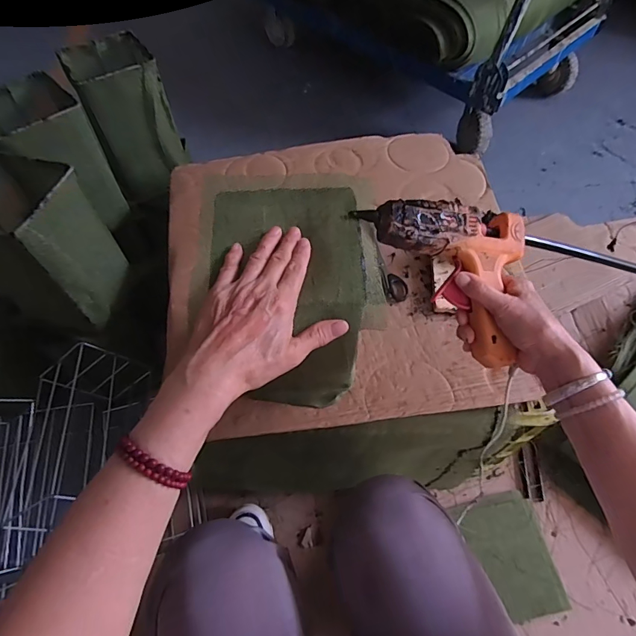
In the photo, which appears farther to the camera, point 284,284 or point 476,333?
point 476,333

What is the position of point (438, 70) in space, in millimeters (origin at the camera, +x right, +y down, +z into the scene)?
(350, -718, 1228)

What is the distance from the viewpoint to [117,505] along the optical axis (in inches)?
10.65

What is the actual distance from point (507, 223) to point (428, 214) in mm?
92

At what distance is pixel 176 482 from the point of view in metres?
0.292

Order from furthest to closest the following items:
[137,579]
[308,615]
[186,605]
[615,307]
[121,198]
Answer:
[615,307]
[121,198]
[308,615]
[186,605]
[137,579]

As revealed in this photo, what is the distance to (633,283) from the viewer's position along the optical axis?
3.476ft

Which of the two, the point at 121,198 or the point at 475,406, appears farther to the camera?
the point at 121,198

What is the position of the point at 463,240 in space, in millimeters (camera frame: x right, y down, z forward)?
(145, -78, 422)

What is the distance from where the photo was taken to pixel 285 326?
350 mm

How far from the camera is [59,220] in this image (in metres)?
0.587

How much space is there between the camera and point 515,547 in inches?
30.15

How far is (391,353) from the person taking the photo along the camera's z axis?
62.0 centimetres

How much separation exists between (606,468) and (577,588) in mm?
560

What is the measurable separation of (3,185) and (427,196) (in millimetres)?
700

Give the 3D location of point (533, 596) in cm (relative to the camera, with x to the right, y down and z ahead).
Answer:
(36.9, 47.6, 72.5)

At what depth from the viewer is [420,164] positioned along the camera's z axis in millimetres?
817

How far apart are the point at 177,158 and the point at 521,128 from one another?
1.077 metres

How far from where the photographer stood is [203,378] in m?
0.306

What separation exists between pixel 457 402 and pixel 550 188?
1.020 metres

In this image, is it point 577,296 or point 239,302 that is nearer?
point 239,302

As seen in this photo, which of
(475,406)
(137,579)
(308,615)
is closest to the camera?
(137,579)

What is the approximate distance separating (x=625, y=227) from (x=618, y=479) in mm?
1103
